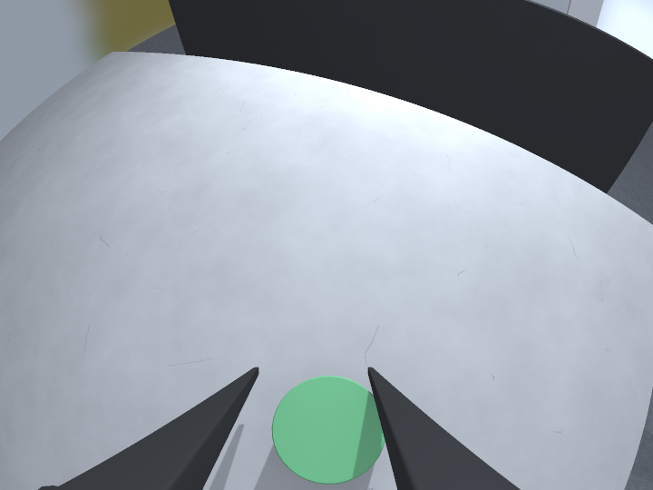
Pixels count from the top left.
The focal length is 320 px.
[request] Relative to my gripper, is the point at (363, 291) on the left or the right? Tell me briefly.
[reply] Right, judging by the image.
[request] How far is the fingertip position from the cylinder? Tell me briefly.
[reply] Estimated at 3.4 centimetres.
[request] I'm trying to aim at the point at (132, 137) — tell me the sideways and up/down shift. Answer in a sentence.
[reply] The offset is 23.1 centimetres left and 19.7 centimetres up.
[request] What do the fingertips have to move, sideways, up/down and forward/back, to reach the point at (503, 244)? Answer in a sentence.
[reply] That's 13.4 centimetres right, 6.6 centimetres up and 5.1 centimetres forward.
